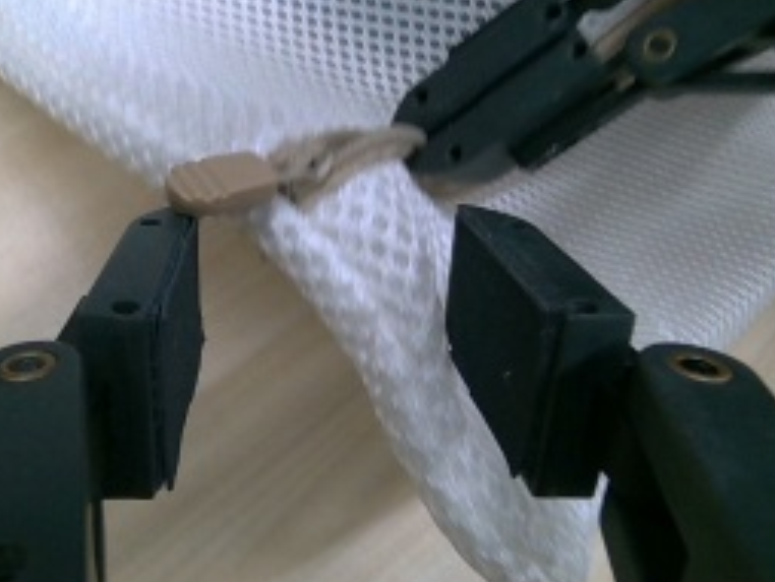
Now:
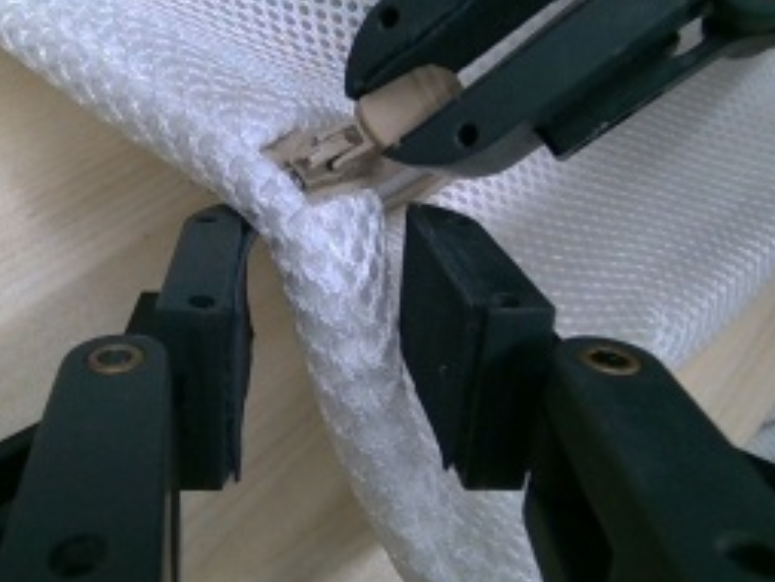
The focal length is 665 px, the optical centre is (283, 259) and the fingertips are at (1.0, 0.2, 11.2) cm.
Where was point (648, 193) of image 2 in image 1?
[659, 216]
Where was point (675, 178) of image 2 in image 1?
[684, 204]
